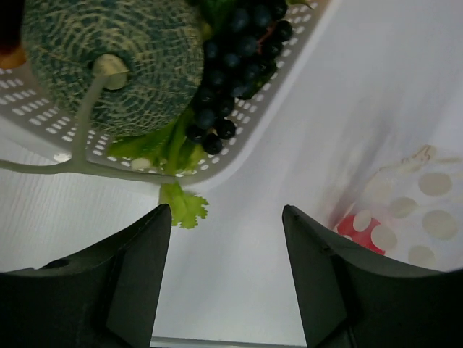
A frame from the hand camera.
Which of the netted melon or the green leaf has the larger y coordinate if y increases upward in the image? the netted melon
Would the netted melon be on the left or right hand side of a person facing the camera head-on? right
From the camera's angle, does the netted melon head right if it's pushed away from the green leaf? no
If a scanner read this picture from top to bottom, which of the netted melon or the green leaf would get scanned first? the netted melon
If the camera were rotated 180 degrees about its viewing axis, would the green leaf appear to the right of the gripper? yes
